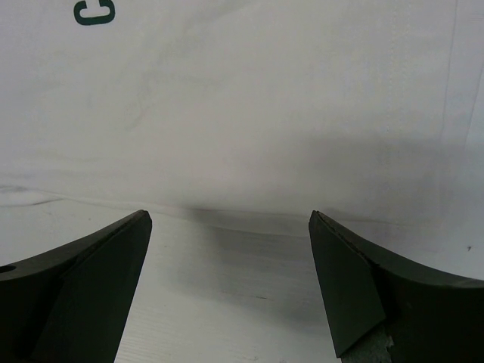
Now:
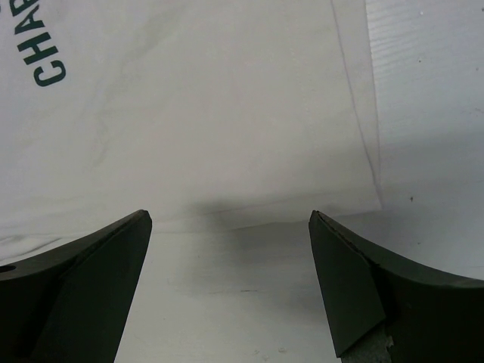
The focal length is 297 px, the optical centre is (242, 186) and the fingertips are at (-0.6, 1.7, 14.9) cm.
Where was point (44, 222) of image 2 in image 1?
[53, 179]
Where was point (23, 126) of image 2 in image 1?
[50, 66]
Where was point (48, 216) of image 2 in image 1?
[59, 173]
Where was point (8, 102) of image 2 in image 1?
[37, 33]
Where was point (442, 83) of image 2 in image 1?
out of view
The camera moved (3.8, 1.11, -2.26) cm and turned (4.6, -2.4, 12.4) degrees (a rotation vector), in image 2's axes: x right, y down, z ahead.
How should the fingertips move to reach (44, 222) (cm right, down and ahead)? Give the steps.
Match in image 1: (53, 179)
Lens distortion: small
Corrected for the turn = (53, 179) rotated by (-4.6, 2.4, -12.4) degrees = (74, 241)
Disparity in x = 74 - 44 = 30 px
Pixels from centre = 74 - 242 = -168 px
Depth = (focal length * move right - pixels from centre * move ahead) / disparity = (297 * 3.8 - (-168) * (-2.26)) / 30 = (1128.6 - 379.68) / 30 = 748.92 / 30 = 25.0 cm
Right of the camera: about -16.8 cm
Down from the camera: about 3.1 cm
Offset = (right, down, depth) - fingertips = (-16.8, 3.1, 25.0) - (-0.6, 1.7, 14.9) = (-16.2, 1.4, 10.1) cm
Would closing now pinch that exact spot? no
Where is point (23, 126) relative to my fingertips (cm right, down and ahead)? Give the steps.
Match in image 1: (50, 66)
Lens distortion: small
Corrected for the turn = (50, 66) rotated by (-4.6, 2.4, -12.4) degrees = (54, 136)
Disparity in x = 54 - 23 = 31 px
Pixels from centre = 54 - 242 = -188 px
Depth = (focal length * move right - pixels from centre * move ahead) / disparity = (297 * 3.8 - (-188) * (-2.26)) / 31 = (1128.6 - 424.88) / 31 = 703.72 / 31 = 22.7 cm
Right of the camera: about -16.9 cm
Down from the camera: about -4.6 cm
Offset = (right, down, depth) - fingertips = (-16.9, -4.6, 22.7) - (-0.6, 1.7, 14.9) = (-16.3, -6.3, 7.8) cm
Would closing now pinch that exact spot? no
